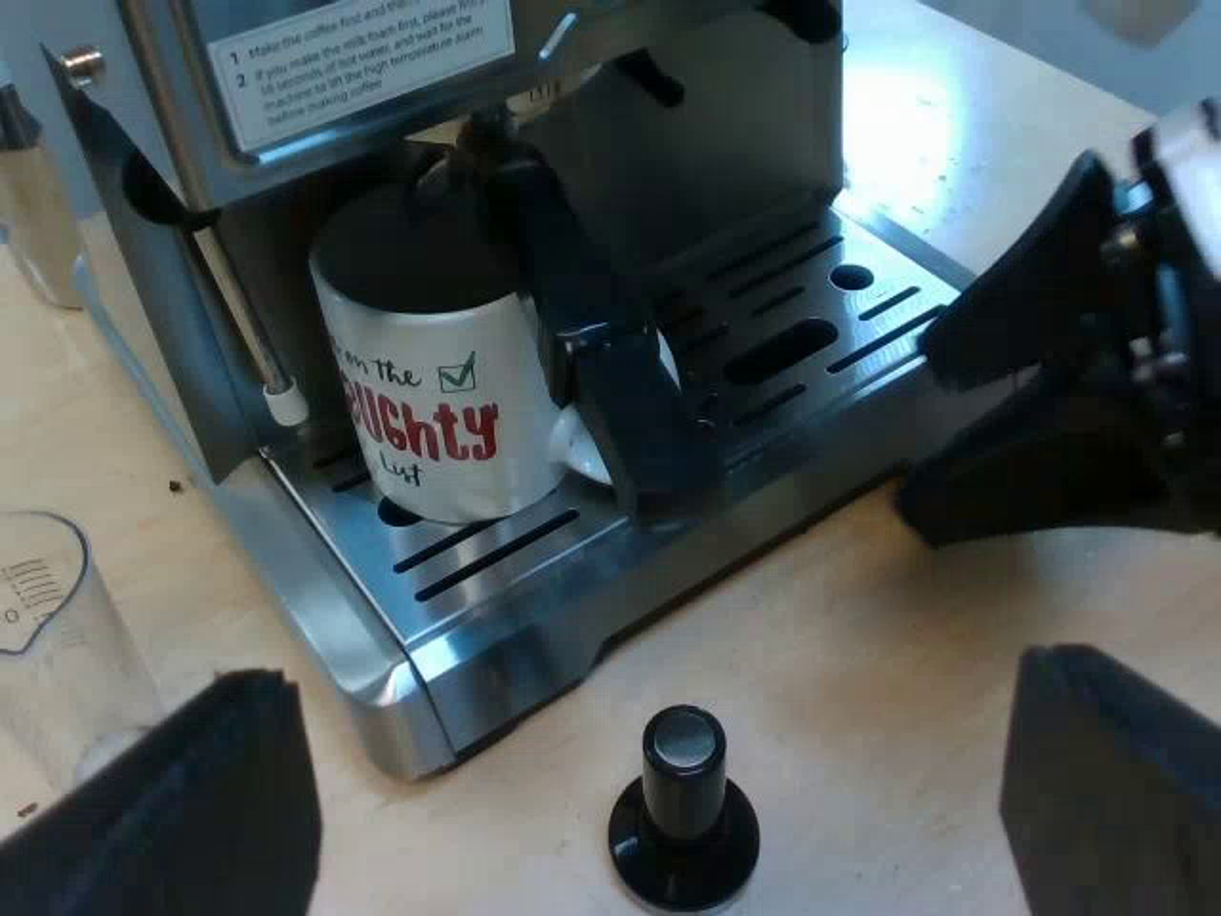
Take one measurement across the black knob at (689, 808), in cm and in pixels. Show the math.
Actual size ≈ 4.6 cm
Edge pixels: (609, 839), (740, 789)
Size in the image = sqrt((740 - 609)^2 + (839 - 789)^2) = 140 px
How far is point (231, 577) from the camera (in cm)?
46.7
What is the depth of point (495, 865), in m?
0.38
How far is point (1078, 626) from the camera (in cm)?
44.3
